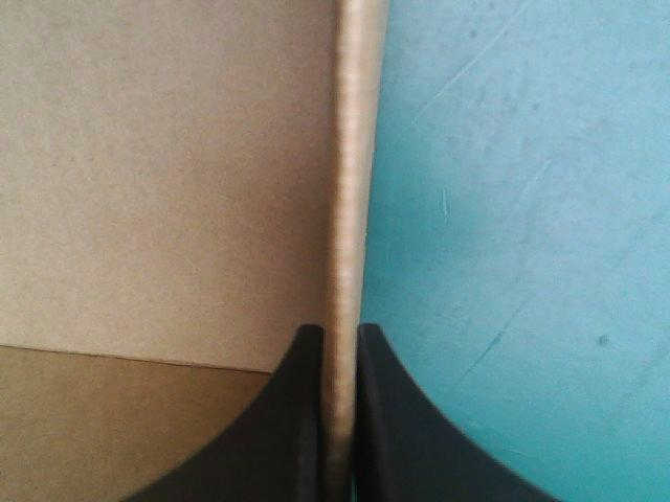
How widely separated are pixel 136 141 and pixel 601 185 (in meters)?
0.157

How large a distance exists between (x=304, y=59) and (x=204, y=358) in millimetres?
115

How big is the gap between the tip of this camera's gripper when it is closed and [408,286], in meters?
0.071

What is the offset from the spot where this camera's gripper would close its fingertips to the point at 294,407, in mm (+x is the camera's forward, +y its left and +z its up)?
(-39, 8, 3)

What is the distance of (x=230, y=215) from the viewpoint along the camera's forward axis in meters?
0.181

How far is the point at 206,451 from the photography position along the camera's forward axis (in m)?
0.071

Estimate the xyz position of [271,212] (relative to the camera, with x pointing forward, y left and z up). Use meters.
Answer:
(0.179, 0.022, 0.005)

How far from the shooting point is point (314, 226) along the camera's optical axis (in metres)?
0.179

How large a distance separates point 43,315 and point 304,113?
12.6cm

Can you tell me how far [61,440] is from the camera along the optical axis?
0.168 m

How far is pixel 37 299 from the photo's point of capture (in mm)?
196

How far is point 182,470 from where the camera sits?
0.066m

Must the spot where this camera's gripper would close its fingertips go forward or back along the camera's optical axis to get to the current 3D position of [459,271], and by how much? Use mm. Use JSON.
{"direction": "forward", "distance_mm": 63}

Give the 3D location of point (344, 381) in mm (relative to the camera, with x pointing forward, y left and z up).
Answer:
(92, -2, -27)

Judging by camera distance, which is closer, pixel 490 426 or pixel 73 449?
pixel 73 449

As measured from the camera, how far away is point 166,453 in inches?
6.49

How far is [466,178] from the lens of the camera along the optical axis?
6.96 inches

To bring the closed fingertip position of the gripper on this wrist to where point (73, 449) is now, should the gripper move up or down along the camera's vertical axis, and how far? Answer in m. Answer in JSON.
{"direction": "down", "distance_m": 0.038}

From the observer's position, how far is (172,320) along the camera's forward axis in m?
0.193

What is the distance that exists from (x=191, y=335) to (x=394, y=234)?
0.084 meters

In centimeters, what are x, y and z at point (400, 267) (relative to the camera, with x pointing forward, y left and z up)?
(18.6, -2.4, -1.5)

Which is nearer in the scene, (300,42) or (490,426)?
(300,42)

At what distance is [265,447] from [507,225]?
132 mm

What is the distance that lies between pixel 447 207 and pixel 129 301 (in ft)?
0.397
